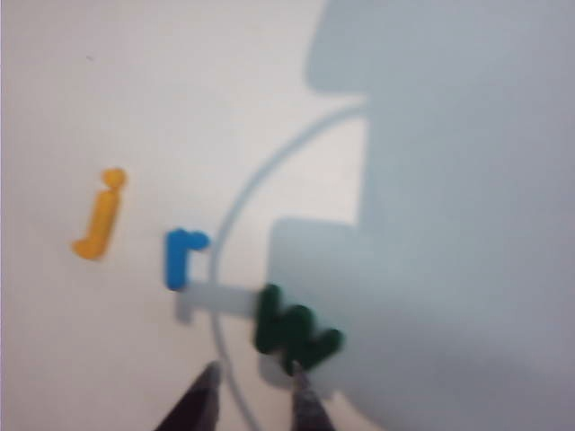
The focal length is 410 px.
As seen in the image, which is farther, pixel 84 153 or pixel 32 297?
pixel 32 297

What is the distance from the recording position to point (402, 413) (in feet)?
0.456

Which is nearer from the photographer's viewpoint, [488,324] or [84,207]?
[488,324]

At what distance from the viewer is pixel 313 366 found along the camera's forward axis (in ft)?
0.468

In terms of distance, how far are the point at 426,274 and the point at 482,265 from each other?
0.017 meters

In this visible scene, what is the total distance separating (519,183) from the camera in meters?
0.118

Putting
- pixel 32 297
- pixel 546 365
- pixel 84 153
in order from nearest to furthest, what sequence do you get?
pixel 546 365, pixel 84 153, pixel 32 297

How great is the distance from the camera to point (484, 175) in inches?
4.73

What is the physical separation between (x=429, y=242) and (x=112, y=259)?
0.125m

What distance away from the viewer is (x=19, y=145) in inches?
6.93

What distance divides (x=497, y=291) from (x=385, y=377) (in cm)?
4.7

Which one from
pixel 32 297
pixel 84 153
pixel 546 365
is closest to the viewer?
pixel 546 365

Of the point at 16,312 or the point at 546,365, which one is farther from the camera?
the point at 16,312

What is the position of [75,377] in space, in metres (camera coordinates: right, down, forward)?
(-0.099, 0.074, 0.186)

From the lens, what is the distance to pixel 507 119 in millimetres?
116

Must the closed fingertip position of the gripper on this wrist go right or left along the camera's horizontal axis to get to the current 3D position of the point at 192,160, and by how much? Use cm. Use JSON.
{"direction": "left", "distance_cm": 2.8}

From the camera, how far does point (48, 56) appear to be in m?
0.164

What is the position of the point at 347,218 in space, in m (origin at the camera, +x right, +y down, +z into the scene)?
(0.018, 0.001, 0.135)

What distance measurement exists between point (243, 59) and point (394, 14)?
0.050 metres

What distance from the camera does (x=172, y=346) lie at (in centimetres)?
16.6

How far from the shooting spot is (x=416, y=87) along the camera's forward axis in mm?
122

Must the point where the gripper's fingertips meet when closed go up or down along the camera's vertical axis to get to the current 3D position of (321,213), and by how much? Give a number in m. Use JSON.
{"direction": "up", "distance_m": 0.037}

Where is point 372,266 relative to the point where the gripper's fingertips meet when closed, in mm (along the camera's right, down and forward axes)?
(35, -20, 39)

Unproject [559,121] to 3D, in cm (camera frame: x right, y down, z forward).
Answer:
(7.3, -2.5, 11.2)

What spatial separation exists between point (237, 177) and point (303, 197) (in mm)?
25

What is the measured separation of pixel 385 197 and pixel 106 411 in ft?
0.511

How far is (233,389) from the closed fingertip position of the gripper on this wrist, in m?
0.072
